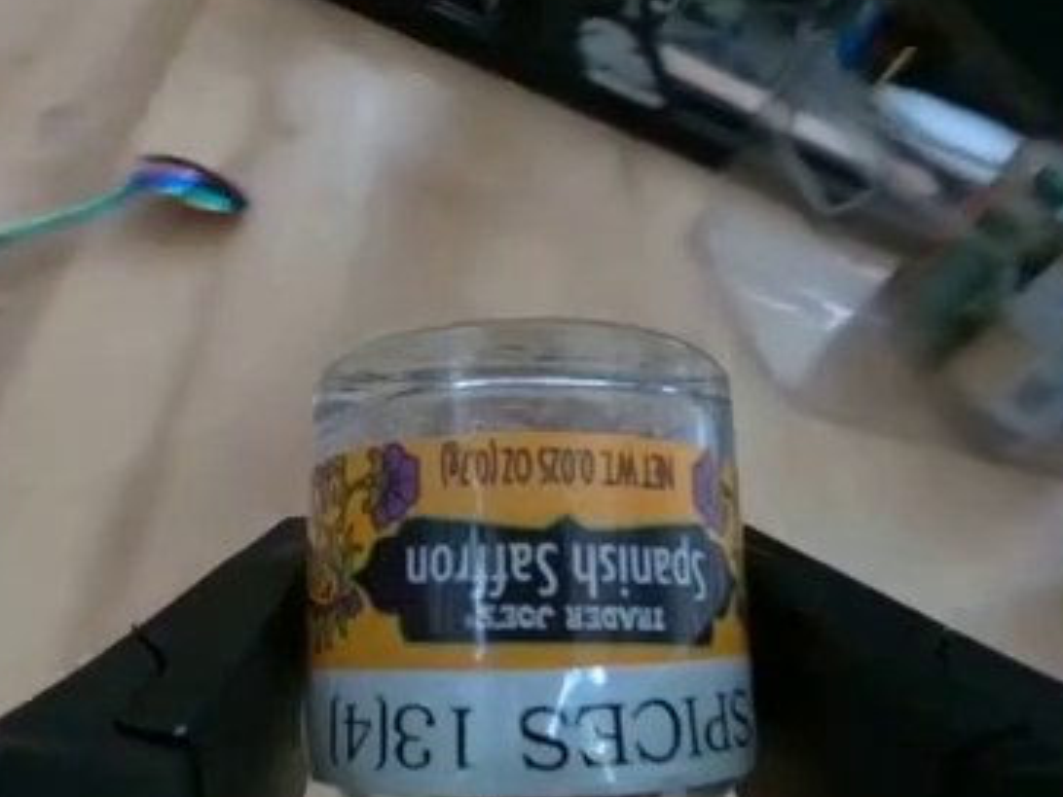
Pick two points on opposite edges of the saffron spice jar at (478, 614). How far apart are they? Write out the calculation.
Physical size ≈ 3.7 cm
Endpoints: (311, 614), (743, 614)
Apparent size = 743 - 311 = 432 px
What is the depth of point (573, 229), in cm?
45.2
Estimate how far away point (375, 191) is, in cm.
40.3
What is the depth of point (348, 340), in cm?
33.0
